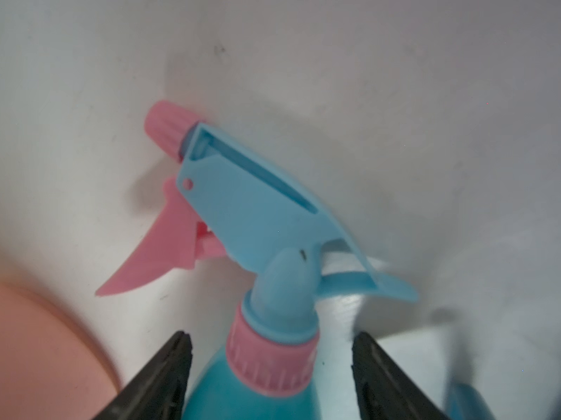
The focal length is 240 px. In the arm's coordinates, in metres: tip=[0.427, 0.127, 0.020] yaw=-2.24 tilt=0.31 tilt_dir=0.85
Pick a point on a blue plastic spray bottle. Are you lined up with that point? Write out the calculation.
Blue plastic spray bottle: pixel (249, 219)
Spot straight below the gripper: (277, 316)
Gap right in the image: about -0.007 m
Gap up in the image: about 0.052 m
Image right, in the arm's axes = (cos(yaw), sin(yaw)) = (cos(-2.24), sin(-2.24)) = (-0.620, -0.784)
Image up, in the arm's axes = (-sin(yaw), cos(yaw)) = (0.784, -0.620)
Move = gap right * image right + gap up * image up = -0.007 * (-0.620, -0.784) + 0.052 * (0.784, -0.620) = (0.045, -0.027) m
Goal = tip + move = (0.427, 0.127) + (0.045, -0.027) = (0.472, 0.100) m
Distance to move = sqrt(0.045^2 + (-0.027)^2) = 0.052 m
Lined up (within 0.02 m)? 0.052 >= 0.02, so no
